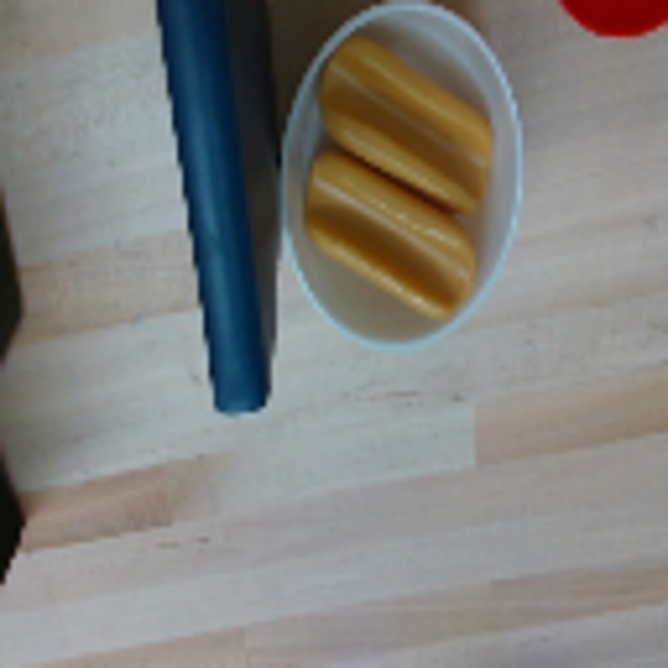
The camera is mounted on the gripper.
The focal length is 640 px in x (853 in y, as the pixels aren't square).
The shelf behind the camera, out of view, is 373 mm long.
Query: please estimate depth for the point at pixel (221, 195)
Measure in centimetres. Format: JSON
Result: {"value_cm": 18.4}
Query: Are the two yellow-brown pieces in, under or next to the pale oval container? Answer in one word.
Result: In
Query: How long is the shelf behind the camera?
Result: The shelf is 373 mm long.
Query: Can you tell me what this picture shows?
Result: A pale oval container with two shiny yellow-brown pieces in it sits on a light wooden surface beside a long blue object, with part of something red at the top edge.
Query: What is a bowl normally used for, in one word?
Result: Holding
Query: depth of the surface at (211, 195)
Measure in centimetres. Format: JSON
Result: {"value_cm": 18.3}
